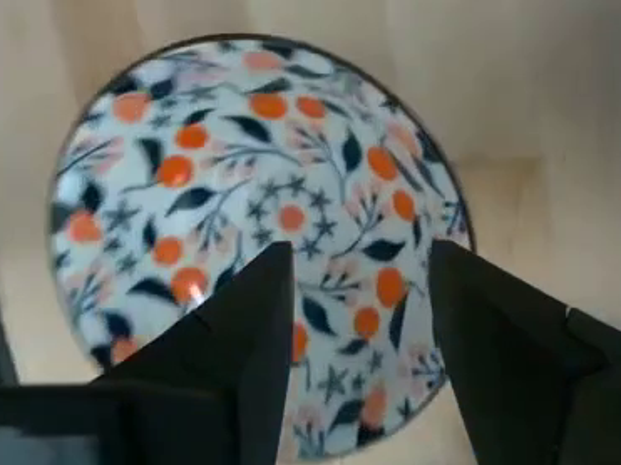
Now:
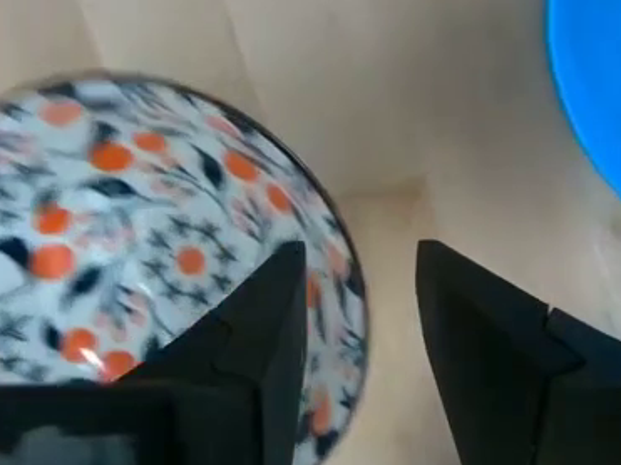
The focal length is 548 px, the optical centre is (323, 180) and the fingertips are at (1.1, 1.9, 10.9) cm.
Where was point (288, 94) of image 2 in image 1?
[424, 60]
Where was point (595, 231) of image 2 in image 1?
out of view
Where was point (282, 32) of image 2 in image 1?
[429, 0]
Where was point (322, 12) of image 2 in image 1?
out of view
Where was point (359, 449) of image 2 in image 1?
[431, 429]
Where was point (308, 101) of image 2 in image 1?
[442, 68]
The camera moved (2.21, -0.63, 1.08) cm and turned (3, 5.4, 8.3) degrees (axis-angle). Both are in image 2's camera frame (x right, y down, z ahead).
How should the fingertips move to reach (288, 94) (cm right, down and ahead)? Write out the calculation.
Match in image 1: (424, 60)
Lens distortion: small
With the camera's turn undone = (424, 60) rotated by (-3, -5.4, -8.3) degrees = (355, 82)
Parallax in x = 355 − 288 = 67 px
Pixels from centre = 355 − 323 = 32 px
Depth = (focal length × move right − pixels from centre × move ahead) / parallax = (548 × 2.21 − 32 × 1.08) / 67 = (1211.08 − 34.56) / 67 = 1176.52 / 67 = 17.6 cm
Right of the camera = (x − centre x) × depth / focal length = (288 − 323) × 17.6 / 548 = -1.1 cm
Down from the camera = (y − centre y) × depth / focal length = (94 − 180) × 17.6 / 548 = -2.8 cm
From the fingertips = (right, down, depth) − fingertips = (-1.1, -2.8, 17.6) − (1.1, 1.9, 10.9) = (-2.2, -4.7, 6.7) cm
Between the fingers? no
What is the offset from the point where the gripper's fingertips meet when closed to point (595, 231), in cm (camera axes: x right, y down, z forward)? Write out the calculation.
Match in image 1: out of view, so can't triangulate
Estimated depth ≈ 17.0 cm
Right of the camera = (x − centre x) × depth / focal length = (595 − 323) × 17.0 / 548 = 8.4 cm
Down from the camera = (y − centre y) × depth / focal length = (231 − 180) × 17.0 / 548 = 1.6 cm
From the fingertips = (right, down, depth) − fingertips = (8.4, 1.6, 17.0) − (1.1, 1.9, 10.9) = (7.3, -0.3, 6.1) cm
Between the fingers? no
